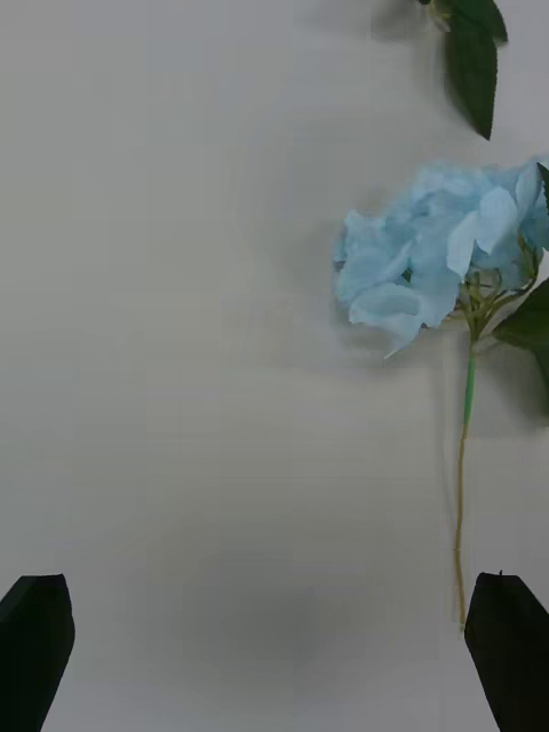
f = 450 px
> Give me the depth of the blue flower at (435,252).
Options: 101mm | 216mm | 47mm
216mm
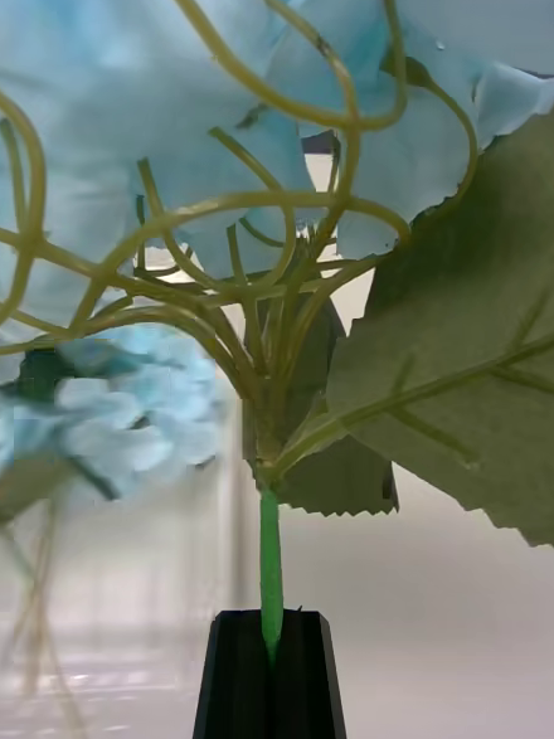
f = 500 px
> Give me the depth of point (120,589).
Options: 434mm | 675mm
434mm
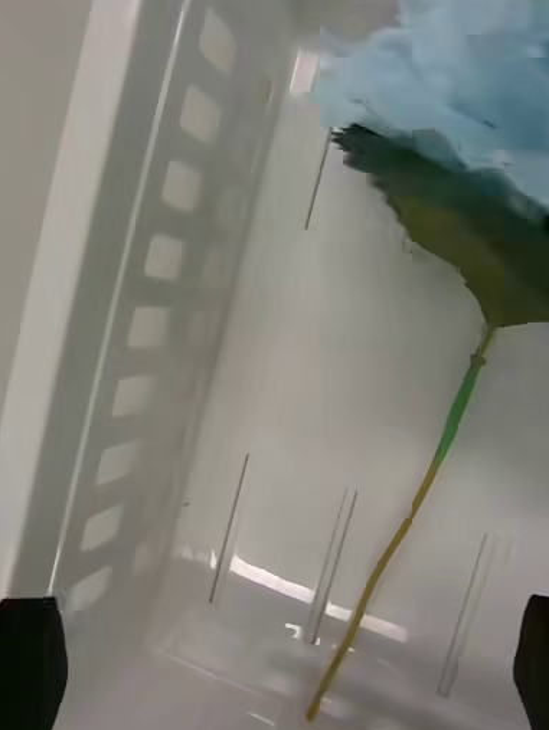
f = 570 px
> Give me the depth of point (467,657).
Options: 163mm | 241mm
241mm
